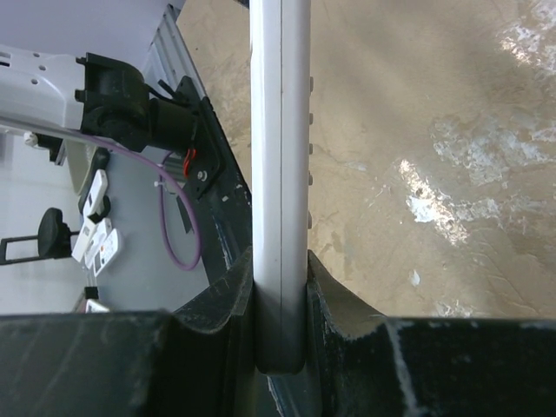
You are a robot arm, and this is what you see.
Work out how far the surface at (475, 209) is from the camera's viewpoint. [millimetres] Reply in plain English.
The distance from the camera to the surface at (475, 209) is 211 millimetres.
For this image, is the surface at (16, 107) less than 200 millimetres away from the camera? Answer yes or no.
No
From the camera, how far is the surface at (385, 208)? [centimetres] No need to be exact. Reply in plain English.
The depth of the surface at (385, 208) is 26 centimetres.
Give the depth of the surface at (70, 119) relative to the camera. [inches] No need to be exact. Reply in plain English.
The estimated depth of the surface at (70, 119) from the camera is 14 inches.
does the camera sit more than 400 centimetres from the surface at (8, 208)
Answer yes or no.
No
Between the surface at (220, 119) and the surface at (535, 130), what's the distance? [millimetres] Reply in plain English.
The segment joining the surface at (220, 119) and the surface at (535, 130) has a length of 349 millimetres.
